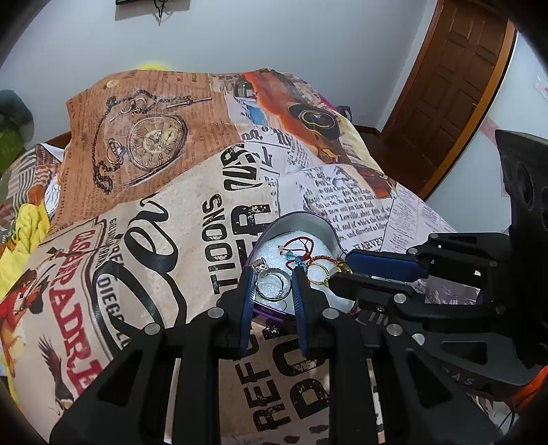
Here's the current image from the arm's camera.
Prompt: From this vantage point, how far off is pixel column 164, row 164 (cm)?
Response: 33.0 cm

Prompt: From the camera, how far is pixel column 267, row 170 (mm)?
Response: 260 mm

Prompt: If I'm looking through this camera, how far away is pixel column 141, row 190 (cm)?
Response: 30.0 cm

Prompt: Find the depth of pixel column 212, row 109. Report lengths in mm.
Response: 378 mm

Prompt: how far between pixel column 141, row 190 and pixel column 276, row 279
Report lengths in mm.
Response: 288 mm

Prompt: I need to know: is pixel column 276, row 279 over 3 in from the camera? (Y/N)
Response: Y

